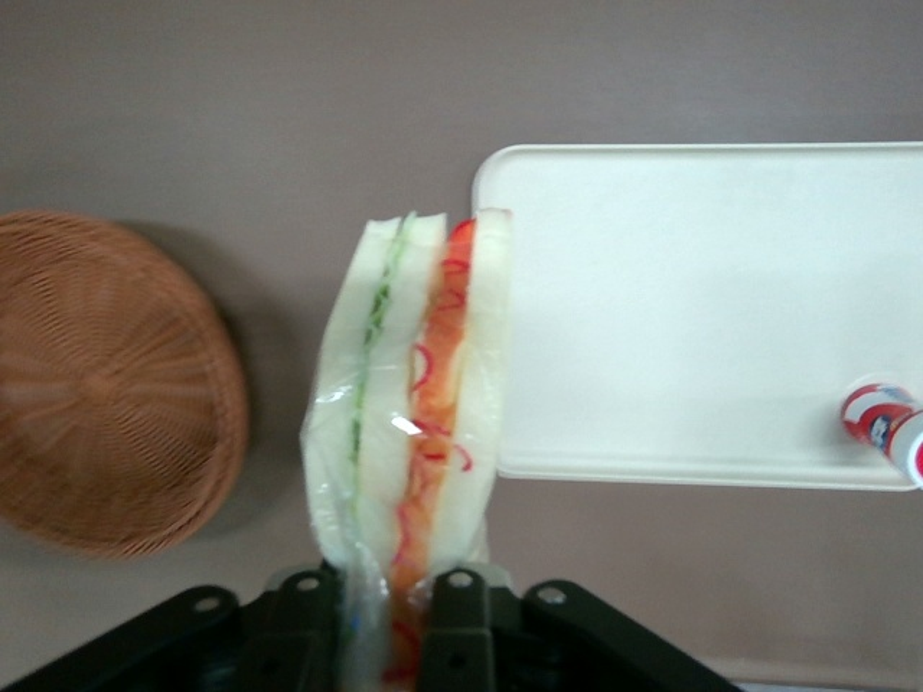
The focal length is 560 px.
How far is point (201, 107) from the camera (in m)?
0.443
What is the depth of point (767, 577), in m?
0.495
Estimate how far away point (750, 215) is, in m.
0.422
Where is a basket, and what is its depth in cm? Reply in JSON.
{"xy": [101, 381], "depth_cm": 49.0}
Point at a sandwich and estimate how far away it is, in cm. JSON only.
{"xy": [411, 405], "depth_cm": 14.6}
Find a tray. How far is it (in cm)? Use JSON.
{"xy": [692, 309], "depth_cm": 44.2}
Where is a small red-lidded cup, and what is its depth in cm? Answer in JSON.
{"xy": [880, 421], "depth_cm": 40.7}
